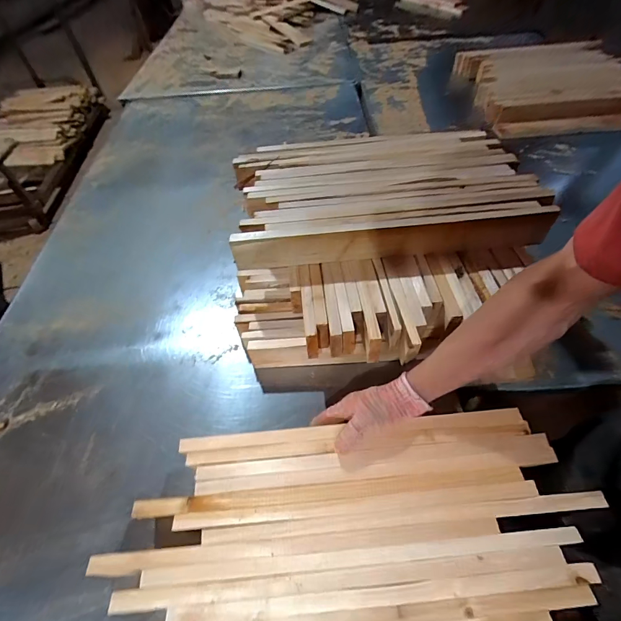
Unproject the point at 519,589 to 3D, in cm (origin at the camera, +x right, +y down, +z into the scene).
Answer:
(23.3, 31.1, 39.2)

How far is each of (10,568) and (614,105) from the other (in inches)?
82.42

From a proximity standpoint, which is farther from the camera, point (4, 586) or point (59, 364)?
point (59, 364)

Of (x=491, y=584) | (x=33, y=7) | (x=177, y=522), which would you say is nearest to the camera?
(x=491, y=584)

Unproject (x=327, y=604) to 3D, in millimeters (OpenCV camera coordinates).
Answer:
(19, 330, 394)

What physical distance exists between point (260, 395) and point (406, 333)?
27.7 centimetres

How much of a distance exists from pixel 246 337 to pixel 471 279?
394 millimetres

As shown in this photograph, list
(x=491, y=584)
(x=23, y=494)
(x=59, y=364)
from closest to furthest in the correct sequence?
(x=491, y=584)
(x=23, y=494)
(x=59, y=364)

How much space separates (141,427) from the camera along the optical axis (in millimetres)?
586

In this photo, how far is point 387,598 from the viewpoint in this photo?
39.4cm

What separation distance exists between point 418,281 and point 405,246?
0.213 ft

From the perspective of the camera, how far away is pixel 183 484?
0.541 meters

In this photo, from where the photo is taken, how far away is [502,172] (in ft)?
2.155

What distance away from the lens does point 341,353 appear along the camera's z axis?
0.576 meters

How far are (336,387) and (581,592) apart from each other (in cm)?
38.8

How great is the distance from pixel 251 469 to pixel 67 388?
40.9 cm

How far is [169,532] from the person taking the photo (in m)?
0.448

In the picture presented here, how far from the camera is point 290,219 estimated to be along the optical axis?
594mm

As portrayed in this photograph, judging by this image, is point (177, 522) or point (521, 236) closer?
point (177, 522)

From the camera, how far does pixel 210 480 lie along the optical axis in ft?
1.554

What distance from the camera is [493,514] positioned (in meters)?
0.434

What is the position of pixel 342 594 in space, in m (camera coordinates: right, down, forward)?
(0.036, 0.323, 0.399)

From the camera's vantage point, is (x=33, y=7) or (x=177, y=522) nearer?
(x=177, y=522)
